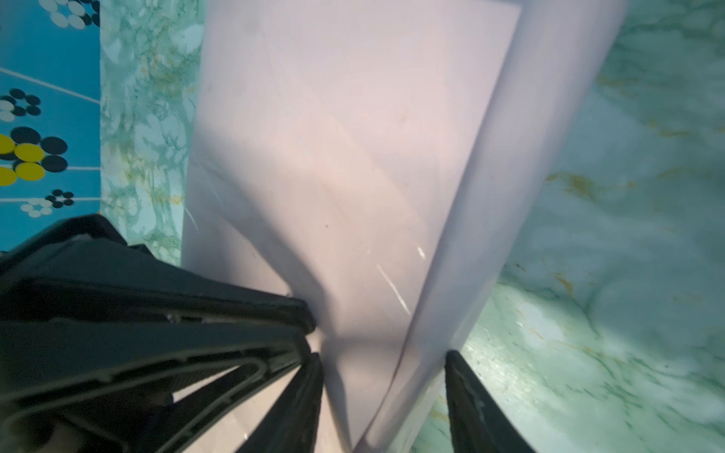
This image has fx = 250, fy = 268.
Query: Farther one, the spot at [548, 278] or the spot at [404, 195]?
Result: spot at [548, 278]
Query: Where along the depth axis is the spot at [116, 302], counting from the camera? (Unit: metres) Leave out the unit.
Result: 0.075
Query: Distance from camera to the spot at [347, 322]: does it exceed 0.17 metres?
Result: no
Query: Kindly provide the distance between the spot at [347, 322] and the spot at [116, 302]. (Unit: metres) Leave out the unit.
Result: 0.069
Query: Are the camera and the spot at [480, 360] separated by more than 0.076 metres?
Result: yes
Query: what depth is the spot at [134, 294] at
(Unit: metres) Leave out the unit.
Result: 0.076
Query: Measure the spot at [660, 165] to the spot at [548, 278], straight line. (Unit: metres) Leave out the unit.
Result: 0.059
